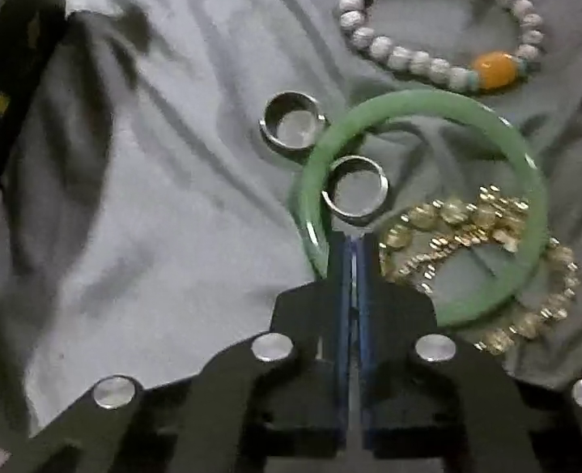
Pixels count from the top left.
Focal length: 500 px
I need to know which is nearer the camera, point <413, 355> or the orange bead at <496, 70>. point <413, 355>
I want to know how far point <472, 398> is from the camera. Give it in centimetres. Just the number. 6.9
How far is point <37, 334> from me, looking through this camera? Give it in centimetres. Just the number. 12.5
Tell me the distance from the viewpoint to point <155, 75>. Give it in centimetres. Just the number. 15.0
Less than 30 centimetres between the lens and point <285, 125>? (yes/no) Yes
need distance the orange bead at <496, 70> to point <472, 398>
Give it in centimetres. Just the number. 12.1
